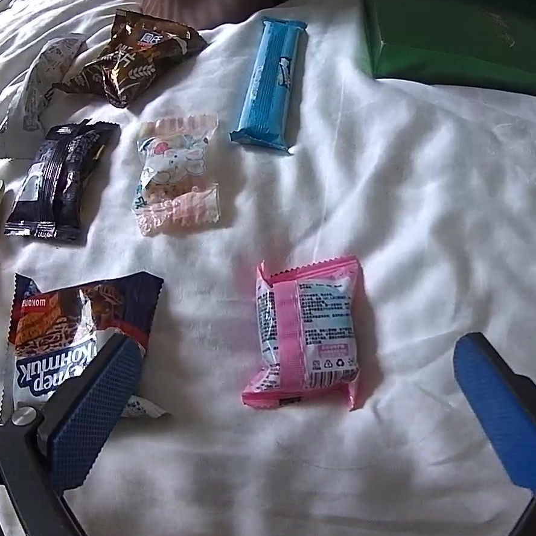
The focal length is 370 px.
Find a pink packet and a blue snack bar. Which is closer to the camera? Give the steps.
Pink packet: at (307, 337), depth ≈ 15.7 cm
Blue snack bar: at (267, 97), depth ≈ 22.3 cm
Compare the depths: 15.7 < 22.3
Answer: pink packet
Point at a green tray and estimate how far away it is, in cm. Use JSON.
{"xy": [445, 21], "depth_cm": 29.0}
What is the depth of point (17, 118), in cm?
20.0
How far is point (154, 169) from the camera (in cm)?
18.9
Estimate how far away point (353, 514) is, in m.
0.126
